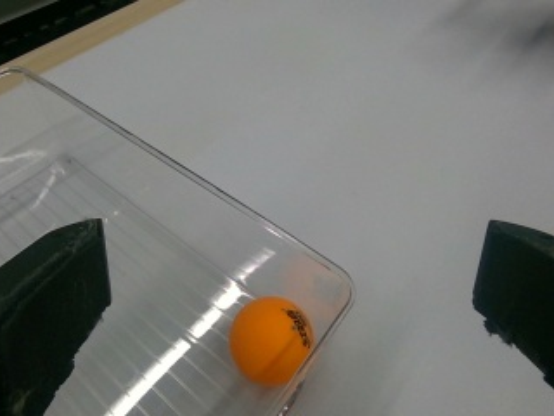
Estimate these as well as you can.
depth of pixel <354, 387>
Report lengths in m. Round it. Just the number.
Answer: 0.19
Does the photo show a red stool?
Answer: no
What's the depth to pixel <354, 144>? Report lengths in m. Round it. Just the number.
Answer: 0.31
